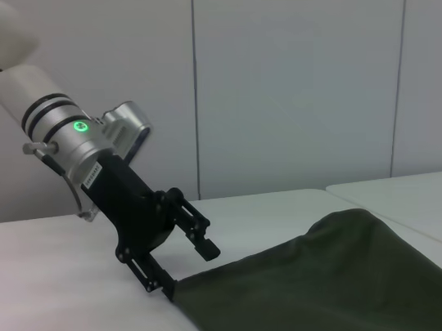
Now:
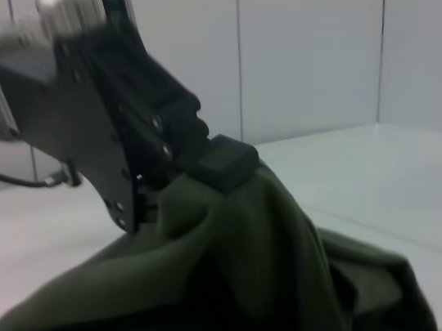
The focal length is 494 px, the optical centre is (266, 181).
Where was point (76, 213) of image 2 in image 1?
[236, 235]
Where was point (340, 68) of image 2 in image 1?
out of view
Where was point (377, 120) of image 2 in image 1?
out of view
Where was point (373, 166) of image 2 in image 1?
out of view
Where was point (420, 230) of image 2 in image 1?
out of view
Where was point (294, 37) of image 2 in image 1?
out of view
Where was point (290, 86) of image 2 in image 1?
out of view
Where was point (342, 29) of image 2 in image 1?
out of view
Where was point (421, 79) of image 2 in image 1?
out of view
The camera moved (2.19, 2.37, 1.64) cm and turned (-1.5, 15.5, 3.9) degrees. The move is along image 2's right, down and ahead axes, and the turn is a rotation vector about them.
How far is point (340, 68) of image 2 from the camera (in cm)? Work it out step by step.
In image 1: out of view, so can't triangulate
Depth by eye ≈ 114.6 cm
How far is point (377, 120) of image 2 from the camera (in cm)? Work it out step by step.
In image 1: out of view, so can't triangulate
Depth by eye ≈ 126.6 cm
